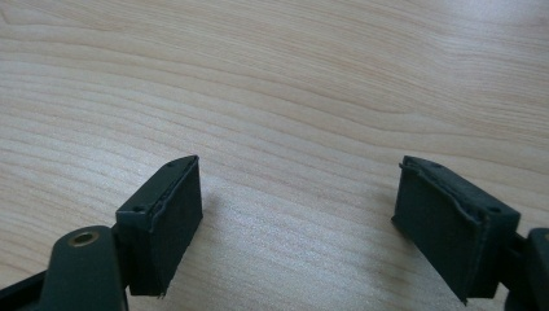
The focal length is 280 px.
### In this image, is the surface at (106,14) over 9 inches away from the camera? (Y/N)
N

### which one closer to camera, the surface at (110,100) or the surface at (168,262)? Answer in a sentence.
That's the surface at (168,262).

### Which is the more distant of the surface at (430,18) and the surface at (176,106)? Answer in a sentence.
The surface at (430,18), it's more distant.

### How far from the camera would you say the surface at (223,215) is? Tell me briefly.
About 4.1 inches.

